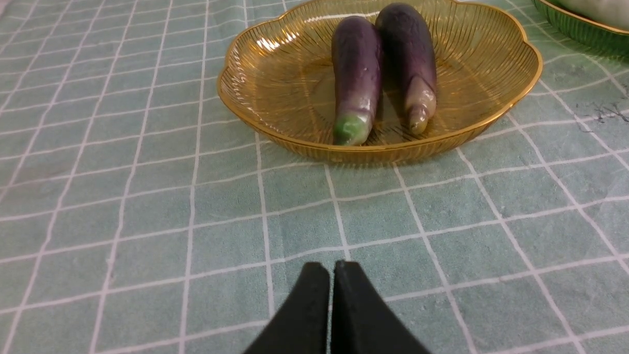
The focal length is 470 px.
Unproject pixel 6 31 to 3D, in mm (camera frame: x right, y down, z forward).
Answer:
(-383, -181, 588)

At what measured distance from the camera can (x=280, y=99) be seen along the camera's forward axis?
0.402m

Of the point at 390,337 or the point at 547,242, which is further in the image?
the point at 547,242

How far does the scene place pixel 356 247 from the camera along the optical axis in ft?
0.913

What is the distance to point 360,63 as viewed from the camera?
1.162ft

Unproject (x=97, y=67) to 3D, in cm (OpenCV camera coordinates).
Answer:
(-22.5, -11.3, 48.9)

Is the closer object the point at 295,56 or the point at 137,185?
the point at 137,185

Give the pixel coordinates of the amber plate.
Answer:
(256, 72)

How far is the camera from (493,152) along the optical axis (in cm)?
32.5

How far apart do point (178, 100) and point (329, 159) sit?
174 mm

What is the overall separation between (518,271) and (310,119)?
19.4 centimetres

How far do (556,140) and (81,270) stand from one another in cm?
32.5

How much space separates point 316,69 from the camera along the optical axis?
17.09 inches

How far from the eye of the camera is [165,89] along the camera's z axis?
44.2cm

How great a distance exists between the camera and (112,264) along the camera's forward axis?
291mm

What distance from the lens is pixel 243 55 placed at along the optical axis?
1.327 ft

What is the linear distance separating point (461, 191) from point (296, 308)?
234 millimetres

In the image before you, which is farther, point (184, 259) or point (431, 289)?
point (184, 259)
